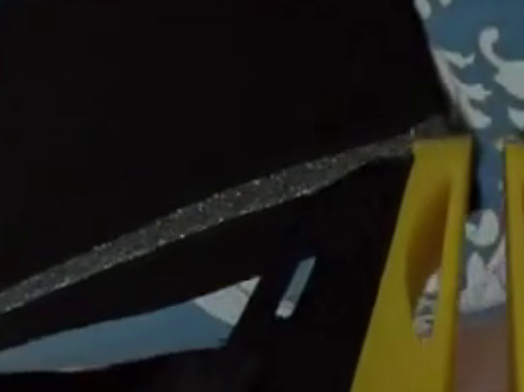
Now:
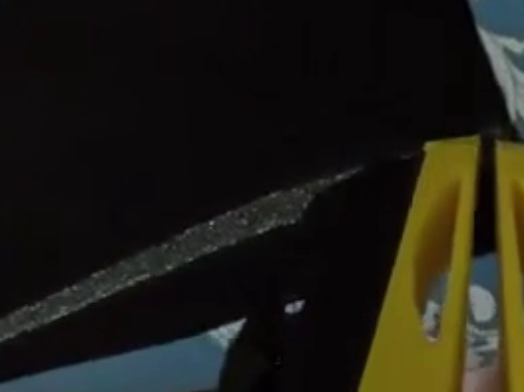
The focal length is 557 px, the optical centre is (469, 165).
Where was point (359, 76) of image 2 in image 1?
[326, 82]
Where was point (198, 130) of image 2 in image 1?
[188, 124]
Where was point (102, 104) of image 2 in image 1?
[102, 97]
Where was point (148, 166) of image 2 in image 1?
[144, 153]
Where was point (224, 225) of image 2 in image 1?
[211, 207]
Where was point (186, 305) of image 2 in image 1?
[177, 277]
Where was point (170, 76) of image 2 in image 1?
[163, 75]
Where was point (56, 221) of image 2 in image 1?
[61, 200]
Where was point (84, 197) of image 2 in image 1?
[87, 179]
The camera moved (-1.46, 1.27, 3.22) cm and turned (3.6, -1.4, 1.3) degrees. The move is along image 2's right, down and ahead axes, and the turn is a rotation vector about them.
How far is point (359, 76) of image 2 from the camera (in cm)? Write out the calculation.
Same point in image 1: (326, 82)
Lens distortion: small
With the camera's turn undone = (326, 82) rotated by (-3.6, 1.4, -1.3) degrees = (340, 121)
Disparity in y = 121 − 76 = 45 px
Pixels from centre = 121 − 165 = -44 px
Depth = (focal length × move down − pixels from centre × move ahead) ÷ disparity = (557 × 1.27 − (-44) × 3.22) ÷ 45 = (707.39 − (-141.68)) ÷ 45 = 849.07 ÷ 45 = 18.9 cm
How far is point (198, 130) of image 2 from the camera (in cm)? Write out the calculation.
Same point in image 1: (188, 124)
Lens distortion: too large to triangulate
Depth ≈ 20.2 cm
